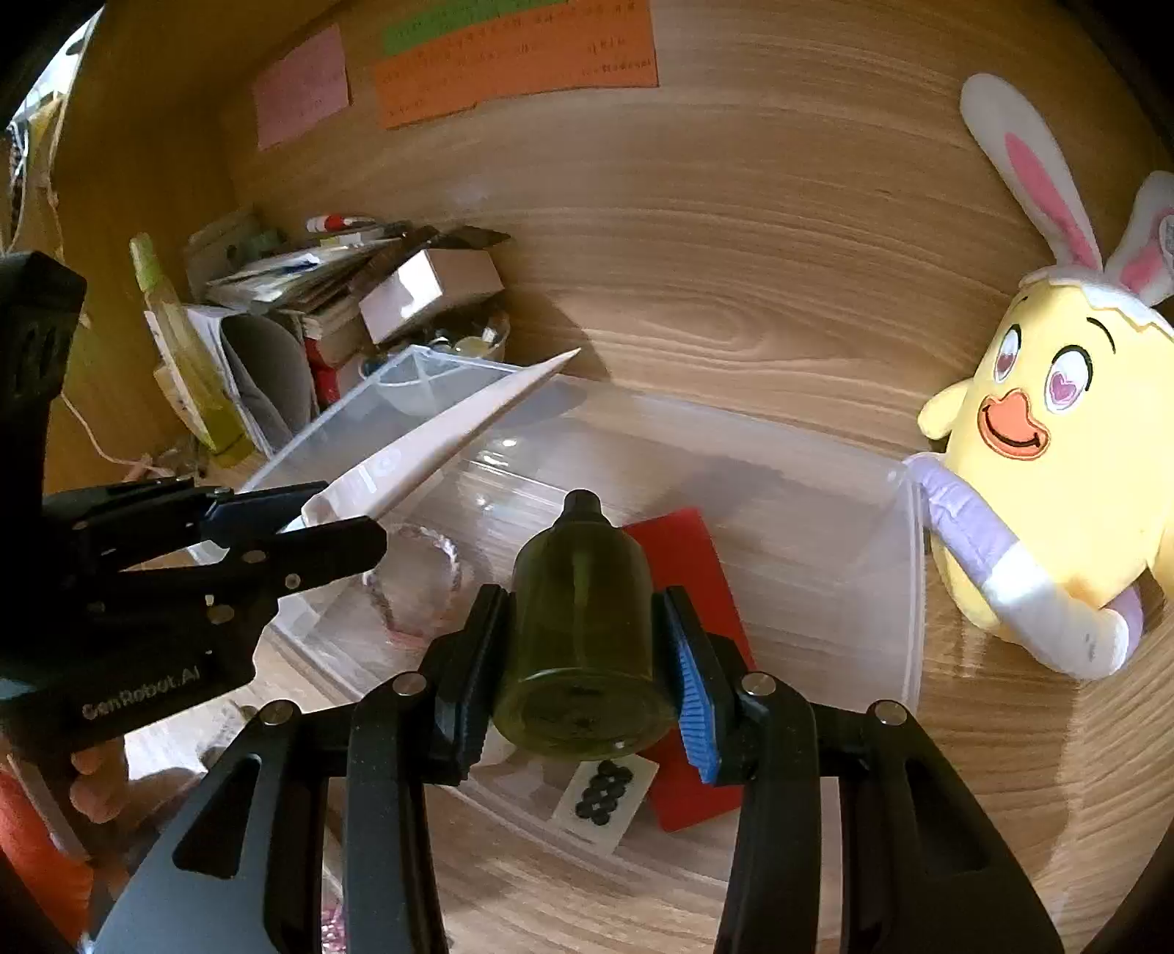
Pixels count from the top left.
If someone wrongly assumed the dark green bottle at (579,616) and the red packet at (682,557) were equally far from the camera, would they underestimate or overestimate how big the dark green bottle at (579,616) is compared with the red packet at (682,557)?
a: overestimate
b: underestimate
a

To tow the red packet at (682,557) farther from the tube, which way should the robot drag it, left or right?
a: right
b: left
a

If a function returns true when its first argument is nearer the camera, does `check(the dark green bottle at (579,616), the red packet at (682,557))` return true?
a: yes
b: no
a

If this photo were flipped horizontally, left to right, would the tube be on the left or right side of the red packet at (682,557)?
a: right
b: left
a

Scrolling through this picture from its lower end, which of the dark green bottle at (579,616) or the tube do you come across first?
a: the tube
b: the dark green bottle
b

